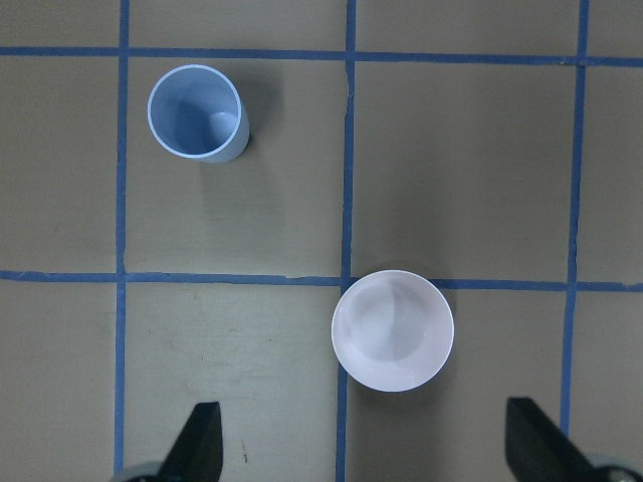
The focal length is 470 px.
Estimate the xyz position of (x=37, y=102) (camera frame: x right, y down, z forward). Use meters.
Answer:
(-0.304, -0.149, 0.493)

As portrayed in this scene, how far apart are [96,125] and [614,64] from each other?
0.55 metres

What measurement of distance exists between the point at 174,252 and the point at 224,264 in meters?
0.06

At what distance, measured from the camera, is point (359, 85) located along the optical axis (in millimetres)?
491

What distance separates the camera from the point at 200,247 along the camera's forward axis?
0.50 metres

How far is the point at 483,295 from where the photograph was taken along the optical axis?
1.627 ft

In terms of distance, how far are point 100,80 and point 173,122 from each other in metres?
0.13

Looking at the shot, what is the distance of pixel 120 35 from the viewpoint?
490mm

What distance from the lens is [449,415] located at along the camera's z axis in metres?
0.50

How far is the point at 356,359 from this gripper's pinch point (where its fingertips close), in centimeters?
33.0

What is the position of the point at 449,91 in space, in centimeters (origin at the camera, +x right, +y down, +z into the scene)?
(13.2, -15.9, 49.0)

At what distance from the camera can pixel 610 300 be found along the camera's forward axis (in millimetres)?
495

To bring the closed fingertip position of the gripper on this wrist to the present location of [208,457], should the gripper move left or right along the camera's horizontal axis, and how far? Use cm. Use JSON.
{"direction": "left", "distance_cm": 4.5}

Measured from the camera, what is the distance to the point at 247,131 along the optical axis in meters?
0.46

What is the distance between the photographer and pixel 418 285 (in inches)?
18.38

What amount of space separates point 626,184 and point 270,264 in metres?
0.39

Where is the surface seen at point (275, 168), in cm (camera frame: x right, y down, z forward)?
(-5.1, -7.9, 49.4)

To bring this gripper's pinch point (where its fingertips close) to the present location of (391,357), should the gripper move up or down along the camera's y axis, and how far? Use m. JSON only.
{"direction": "down", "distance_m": 0.065}

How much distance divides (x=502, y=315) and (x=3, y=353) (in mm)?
538

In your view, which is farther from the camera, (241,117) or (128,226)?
(128,226)

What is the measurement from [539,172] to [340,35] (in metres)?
0.25

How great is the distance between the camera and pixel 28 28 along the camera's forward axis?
0.49m

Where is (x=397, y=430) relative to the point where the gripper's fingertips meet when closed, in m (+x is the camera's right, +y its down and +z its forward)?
(0.066, 0.144, 0.340)

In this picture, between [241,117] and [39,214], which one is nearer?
[241,117]

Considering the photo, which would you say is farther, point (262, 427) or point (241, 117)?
point (262, 427)
